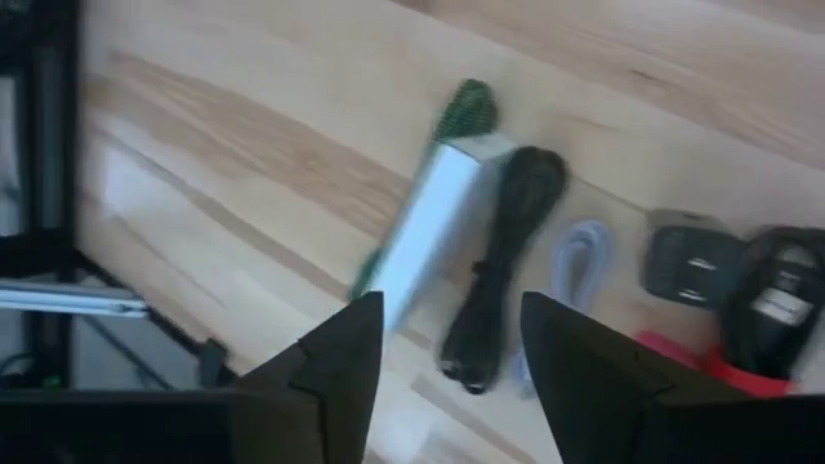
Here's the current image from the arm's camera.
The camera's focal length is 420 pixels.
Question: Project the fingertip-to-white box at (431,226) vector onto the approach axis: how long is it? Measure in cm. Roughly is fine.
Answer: 6 cm.

